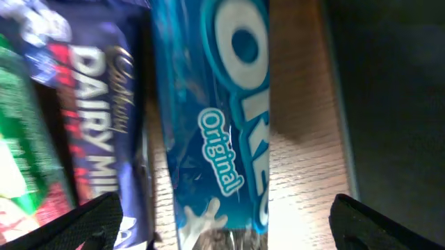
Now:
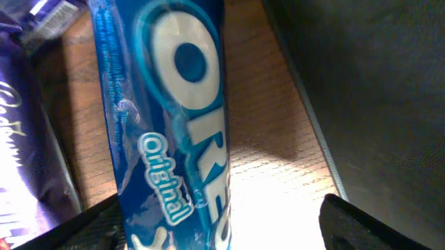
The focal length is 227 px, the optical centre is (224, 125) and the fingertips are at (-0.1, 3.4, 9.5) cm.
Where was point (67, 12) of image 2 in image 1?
out of view
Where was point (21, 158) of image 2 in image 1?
[127, 126]
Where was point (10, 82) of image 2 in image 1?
[132, 53]
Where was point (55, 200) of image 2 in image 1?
[139, 169]
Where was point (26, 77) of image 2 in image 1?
[140, 51]
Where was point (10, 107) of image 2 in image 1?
[129, 77]
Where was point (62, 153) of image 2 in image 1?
[145, 128]
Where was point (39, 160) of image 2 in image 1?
[137, 130]
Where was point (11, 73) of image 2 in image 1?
[133, 43]
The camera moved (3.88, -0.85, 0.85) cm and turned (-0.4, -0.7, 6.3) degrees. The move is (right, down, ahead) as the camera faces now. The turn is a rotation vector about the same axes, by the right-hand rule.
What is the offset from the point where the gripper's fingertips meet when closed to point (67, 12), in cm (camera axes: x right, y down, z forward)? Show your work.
Same point in image 1: out of view, so can't triangulate
Depth by eye ≈ 9.5 cm
Right of the camera = (x - centre x) · depth / focal length = (67 - 224) · 9.5 / 227 = -6.6 cm
Down from the camera = (y - centre y) · depth / focal length = (12 - 125) · 9.5 / 227 = -4.7 cm
Offset = (right, down, depth) - fingertips = (-6.6, -4.7, 9.5) - (-0.1, 3.4, 9.5) = (-6.5, -8.1, 0.0) cm
Between the fingers? no
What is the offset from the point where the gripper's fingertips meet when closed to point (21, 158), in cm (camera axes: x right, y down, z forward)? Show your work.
Same point in image 1: (127, 126)
Lens distortion: small
With the camera's turn undone = (127, 126) rotated by (0.4, 0.7, -6.3) degrees = (131, 135)
Shift in x = 131 - 21 = 110 px
Pixels from centre = 131 - 224 = -93 px
Depth = (focal length · move right - pixels from centre · move ahead) / shift = (227 · 3.88 - (-93) · 0.85) / 110 = (880.76 - (-79.05)) / 110 = 959.81 / 110 = 8.7 cm
Right of the camera = (x - centre x) · depth / focal length = (21 - 224) · 8.7 / 227 = -7.8 cm
Down from the camera = (y - centre y) · depth / focal length = (158 - 125) · 8.7 / 227 = 1.3 cm
Offset = (right, down, depth) - fingertips = (-7.8, 1.3, 8.7) - (-0.1, 3.4, 9.5) = (-7.7, -2.1, -0.8) cm
Between the fingers? no
